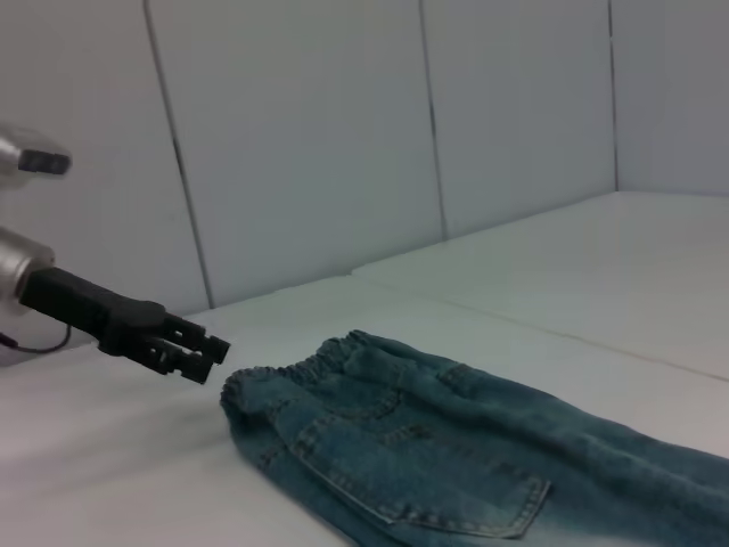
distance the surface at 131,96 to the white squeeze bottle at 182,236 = no white squeeze bottle in this image
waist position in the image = 286,382
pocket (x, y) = 456,484
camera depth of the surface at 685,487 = 364 mm
